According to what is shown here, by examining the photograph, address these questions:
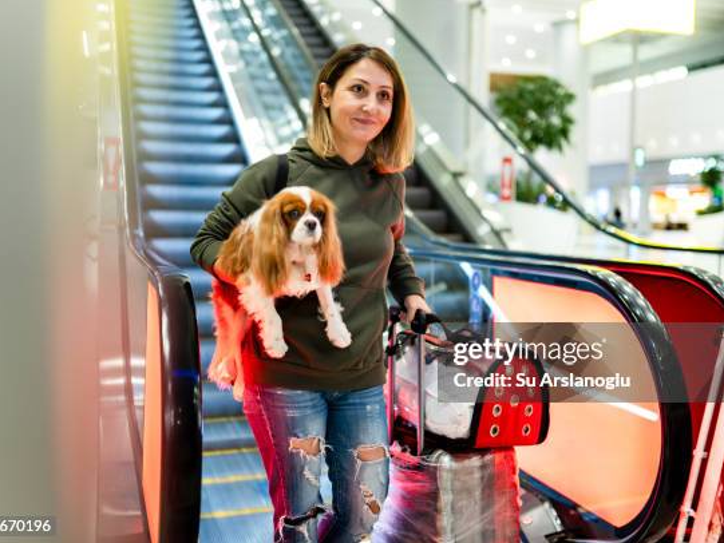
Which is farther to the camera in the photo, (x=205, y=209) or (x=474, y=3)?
(x=474, y=3)

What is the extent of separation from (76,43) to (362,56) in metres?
2.25

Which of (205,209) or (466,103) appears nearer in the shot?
(205,209)

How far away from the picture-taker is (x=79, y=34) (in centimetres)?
397

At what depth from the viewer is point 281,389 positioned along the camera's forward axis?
2024 mm

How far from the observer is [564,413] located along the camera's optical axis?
3.89m

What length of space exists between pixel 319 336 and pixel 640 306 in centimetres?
164

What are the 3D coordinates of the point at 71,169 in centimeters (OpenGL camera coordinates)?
(-125, 44, -354)

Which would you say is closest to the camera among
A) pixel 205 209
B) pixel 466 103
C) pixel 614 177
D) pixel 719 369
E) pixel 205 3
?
pixel 719 369

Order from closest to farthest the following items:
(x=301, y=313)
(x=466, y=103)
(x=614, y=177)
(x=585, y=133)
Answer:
1. (x=301, y=313)
2. (x=466, y=103)
3. (x=585, y=133)
4. (x=614, y=177)

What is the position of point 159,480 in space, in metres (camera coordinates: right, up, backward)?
(-0.54, -0.56, -2.20)

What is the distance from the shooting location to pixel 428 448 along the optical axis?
2.63 m

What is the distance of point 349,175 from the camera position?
6.86ft

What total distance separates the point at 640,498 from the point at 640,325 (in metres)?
0.72

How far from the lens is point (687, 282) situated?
3.90 meters

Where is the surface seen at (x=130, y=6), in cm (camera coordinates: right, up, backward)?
(-321, 368, -1142)

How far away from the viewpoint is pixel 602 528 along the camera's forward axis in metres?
3.39

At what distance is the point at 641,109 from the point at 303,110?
17.5 meters

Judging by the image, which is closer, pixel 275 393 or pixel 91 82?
pixel 275 393

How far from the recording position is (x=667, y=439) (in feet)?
9.50

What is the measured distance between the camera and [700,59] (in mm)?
23820

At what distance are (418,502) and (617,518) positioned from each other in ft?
3.67

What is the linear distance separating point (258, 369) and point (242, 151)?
6.37 metres
